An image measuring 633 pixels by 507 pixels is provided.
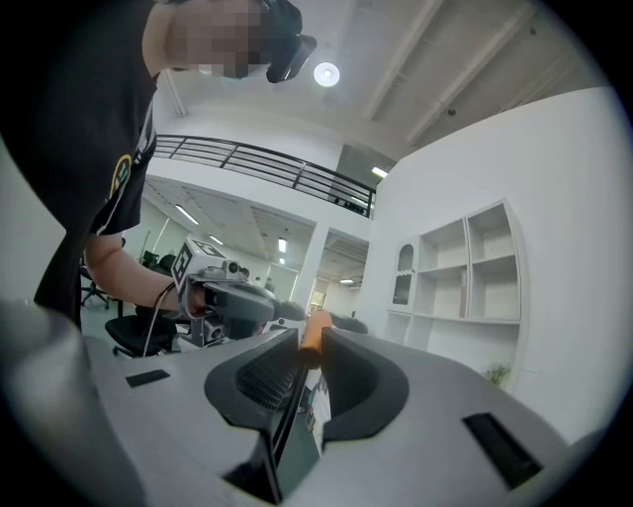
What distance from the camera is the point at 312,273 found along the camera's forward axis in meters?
2.195

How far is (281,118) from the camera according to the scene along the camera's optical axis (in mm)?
3065

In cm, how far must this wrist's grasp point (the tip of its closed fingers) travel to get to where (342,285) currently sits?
635.4

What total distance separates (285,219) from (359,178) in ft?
8.741

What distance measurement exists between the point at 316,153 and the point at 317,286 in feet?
16.212

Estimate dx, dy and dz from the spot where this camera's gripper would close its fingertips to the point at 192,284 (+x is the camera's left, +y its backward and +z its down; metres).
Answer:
(0.176, -0.076, -0.008)

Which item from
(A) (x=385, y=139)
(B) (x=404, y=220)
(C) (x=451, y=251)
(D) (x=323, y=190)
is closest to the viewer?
(C) (x=451, y=251)

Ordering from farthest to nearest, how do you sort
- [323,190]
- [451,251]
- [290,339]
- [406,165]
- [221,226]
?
[221,226] > [323,190] > [406,165] > [451,251] > [290,339]

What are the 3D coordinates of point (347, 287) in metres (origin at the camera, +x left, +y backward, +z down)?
(-1.331, -6.257, 1.427)

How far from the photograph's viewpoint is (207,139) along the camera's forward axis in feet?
7.598

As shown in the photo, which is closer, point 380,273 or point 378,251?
point 380,273

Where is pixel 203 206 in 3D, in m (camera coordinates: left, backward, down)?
(2.914, -3.235, -1.232)

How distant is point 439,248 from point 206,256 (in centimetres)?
157.6

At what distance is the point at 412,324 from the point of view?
913mm

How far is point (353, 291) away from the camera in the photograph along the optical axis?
20.566ft

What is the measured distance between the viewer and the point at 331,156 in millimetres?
3157

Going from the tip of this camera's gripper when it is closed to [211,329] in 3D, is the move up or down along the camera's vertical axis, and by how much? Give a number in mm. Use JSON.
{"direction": "down", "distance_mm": 66}

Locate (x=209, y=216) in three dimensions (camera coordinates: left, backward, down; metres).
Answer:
(3.092, -3.727, -1.094)

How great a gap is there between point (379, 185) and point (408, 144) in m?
2.589

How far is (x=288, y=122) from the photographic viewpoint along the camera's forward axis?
3078mm

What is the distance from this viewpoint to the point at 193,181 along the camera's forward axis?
1.961 m

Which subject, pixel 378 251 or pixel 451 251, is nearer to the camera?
pixel 451 251

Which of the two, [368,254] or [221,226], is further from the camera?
[221,226]

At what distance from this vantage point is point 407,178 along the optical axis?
191.7 cm

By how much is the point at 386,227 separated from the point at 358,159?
2.545 metres

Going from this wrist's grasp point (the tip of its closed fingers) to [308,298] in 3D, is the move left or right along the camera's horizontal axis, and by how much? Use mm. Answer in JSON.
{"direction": "left", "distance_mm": 114}

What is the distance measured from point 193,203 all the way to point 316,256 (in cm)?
352.3
